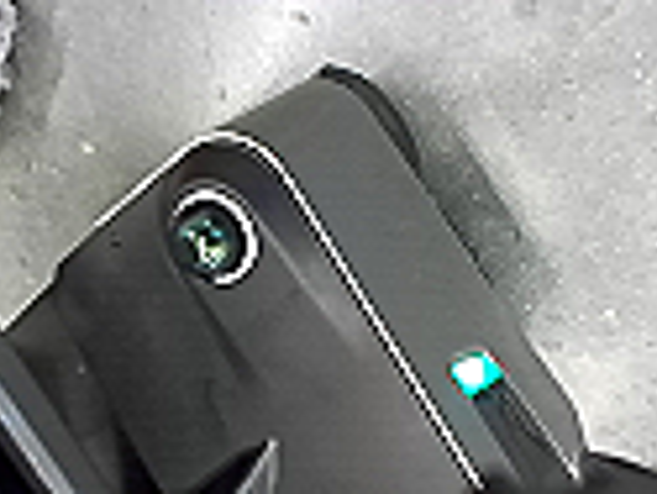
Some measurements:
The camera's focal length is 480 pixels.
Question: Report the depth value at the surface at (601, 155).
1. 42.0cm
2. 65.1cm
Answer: 1

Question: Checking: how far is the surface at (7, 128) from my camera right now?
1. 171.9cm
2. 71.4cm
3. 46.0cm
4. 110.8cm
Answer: 2

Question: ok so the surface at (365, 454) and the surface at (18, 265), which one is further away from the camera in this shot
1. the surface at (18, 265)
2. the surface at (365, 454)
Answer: 1

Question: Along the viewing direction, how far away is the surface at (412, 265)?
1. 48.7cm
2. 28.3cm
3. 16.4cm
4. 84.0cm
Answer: 2

